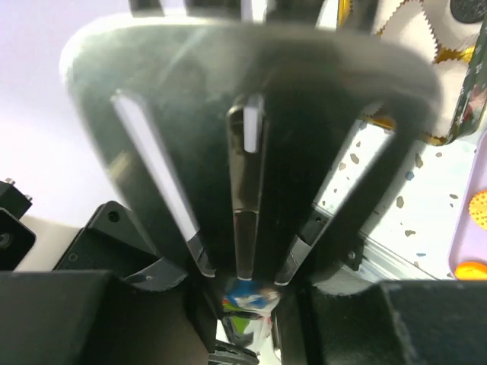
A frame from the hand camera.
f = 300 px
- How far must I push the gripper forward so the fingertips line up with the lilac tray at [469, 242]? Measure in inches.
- approx. 3.7 in
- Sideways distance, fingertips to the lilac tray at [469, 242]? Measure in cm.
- 26.6 cm to the right
